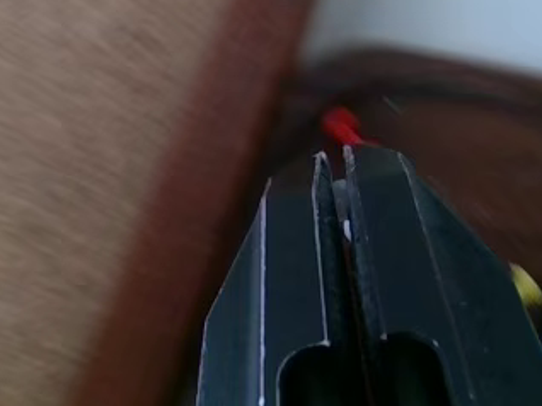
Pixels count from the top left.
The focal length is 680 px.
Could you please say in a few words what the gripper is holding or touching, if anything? Possibly the small red object; unclear
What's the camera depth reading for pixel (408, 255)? Depth: 2.7 inches.
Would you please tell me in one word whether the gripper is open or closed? Closed
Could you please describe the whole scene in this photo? Dark, pointed gripper jaws reach up from the bottom of a blurry view, with a small red object just beyond their tips. A reddish-brown strip runs diagonally beside a tan surface on the left, while the right side shows a dark brown area with a bit of yellow at the edge. A pale grey-blue area is visible at the top right.
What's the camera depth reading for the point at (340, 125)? The point at (340, 125) sits about 5.8 inches away.
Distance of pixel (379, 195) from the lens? 3.0 inches.
